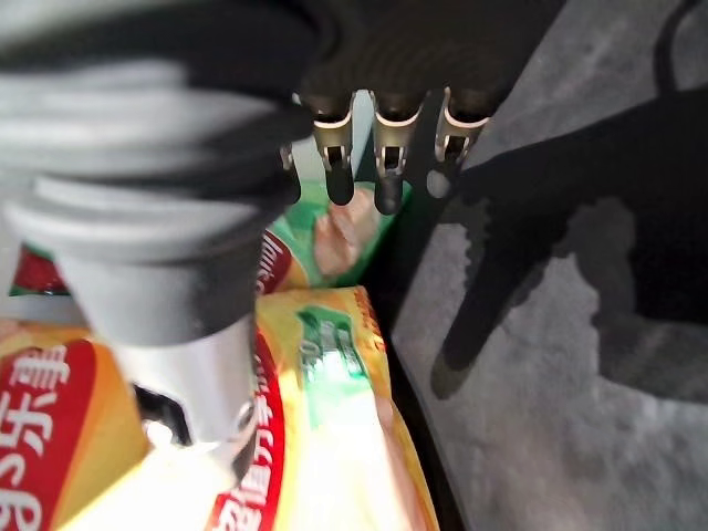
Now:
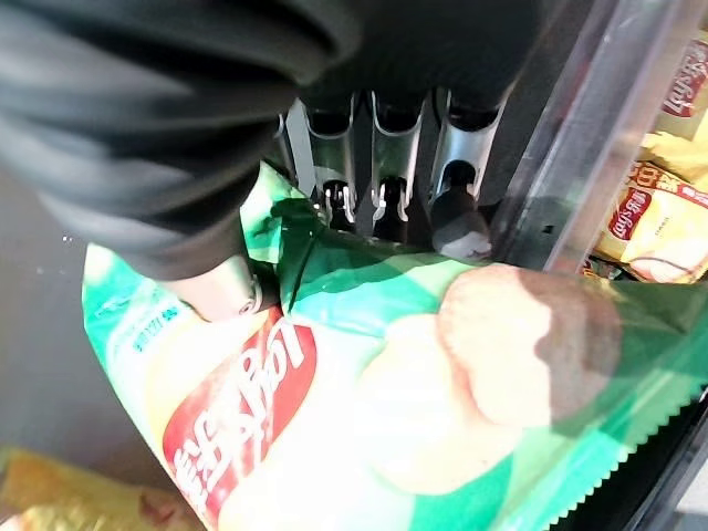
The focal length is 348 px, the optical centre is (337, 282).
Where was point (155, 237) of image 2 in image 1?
moved
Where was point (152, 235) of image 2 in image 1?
moved
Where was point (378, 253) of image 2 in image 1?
moved
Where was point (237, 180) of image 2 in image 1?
on the gripper
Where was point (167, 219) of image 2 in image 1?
on the gripper
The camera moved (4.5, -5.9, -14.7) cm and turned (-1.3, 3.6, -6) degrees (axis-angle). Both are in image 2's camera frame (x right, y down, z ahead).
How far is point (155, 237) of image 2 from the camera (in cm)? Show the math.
In image 1: it moved, so can't triangulate
Depth by eye: about 6.2 cm
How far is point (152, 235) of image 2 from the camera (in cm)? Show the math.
In image 1: it moved, so can't triangulate
Depth by eye: about 6.2 cm
